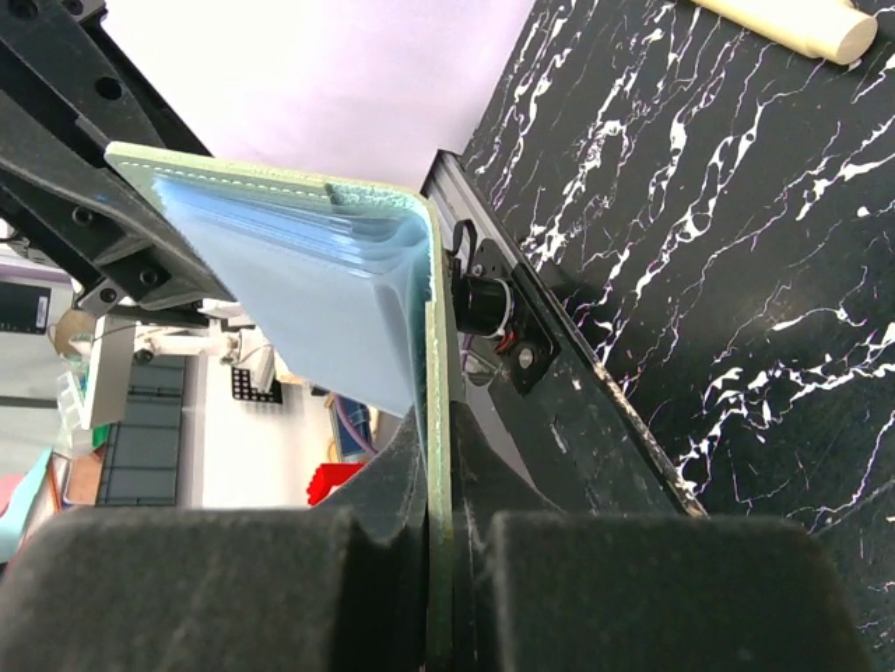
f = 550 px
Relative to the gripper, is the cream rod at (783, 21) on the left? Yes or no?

No.

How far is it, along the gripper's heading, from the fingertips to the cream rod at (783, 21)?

11.3 inches.

